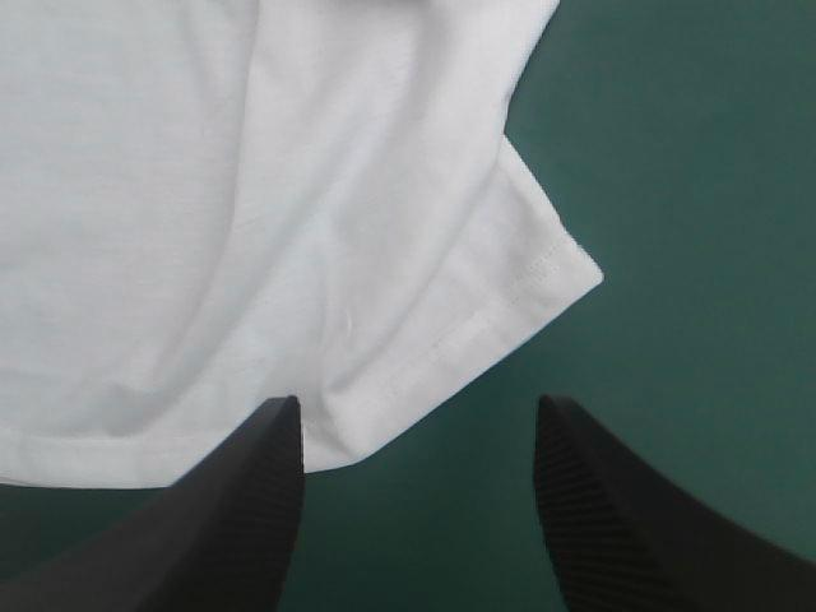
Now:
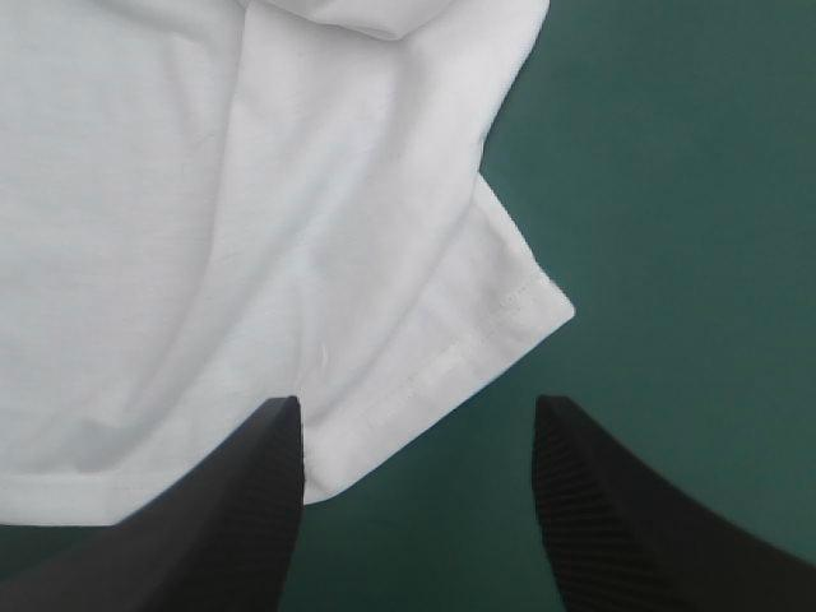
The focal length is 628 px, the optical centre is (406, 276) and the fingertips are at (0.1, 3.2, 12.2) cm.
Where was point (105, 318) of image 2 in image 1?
[130, 284]
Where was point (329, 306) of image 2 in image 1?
[353, 272]
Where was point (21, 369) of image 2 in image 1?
[49, 334]
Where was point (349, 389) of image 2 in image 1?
[374, 355]
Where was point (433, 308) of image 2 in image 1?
[458, 274]
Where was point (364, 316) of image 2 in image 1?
[387, 282]
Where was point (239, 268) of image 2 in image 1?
[261, 233]
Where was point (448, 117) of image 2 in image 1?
[471, 77]
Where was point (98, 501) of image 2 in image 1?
[129, 465]
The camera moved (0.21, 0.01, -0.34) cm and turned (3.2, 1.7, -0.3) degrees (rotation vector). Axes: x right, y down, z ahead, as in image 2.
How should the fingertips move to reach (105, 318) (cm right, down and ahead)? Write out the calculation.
Match in image 1: (130, 284)
Lens distortion: small
With the camera's turn undone = (130, 284) rotated by (-3.2, -1.7, 0.3) degrees = (107, 318)
Parallax in x = 107 - 105 = 2 px, too small to triangulate
Depth ≈ 26.8 cm
Right of the camera = (x - centre x) * depth / focal length = (105 - 406) * 26.8 / 628 = -12.8 cm
Down from the camera = (y - centre y) * depth / focal length = (318 - 276) * 26.8 / 628 = 1.8 cm
Offset = (right, down, depth) - fingertips = (-12.8, 1.8, 26.8) - (0.1, 3.2, 12.2) = (-12.9, -1.4, 14.6) cm
If I closed now, would that point be between the fingertips? no
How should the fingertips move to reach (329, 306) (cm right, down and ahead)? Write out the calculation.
Match in image 1: (353, 272)
Lens distortion: small
With the camera's turn undone = (353, 272) rotated by (-3.2, -1.7, 0.3) degrees = (334, 307)
Parallax in x = 334 - 329 = 5 px, too small to triangulate
Depth ≈ 25.7 cm
Right of the camera = (x - centre x) * depth / focal length = (329 - 406) * 25.7 / 628 = -3.2 cm
Down from the camera = (y - centre y) * depth / focal length = (306 - 276) * 25.7 / 628 = 1.2 cm
Offset = (right, down, depth) - fingertips = (-3.2, 1.2, 25.7) - (0.1, 3.2, 12.2) = (-3.3, -2.0, 13.5) cm
If I closed now, would that point be between the fingertips? no
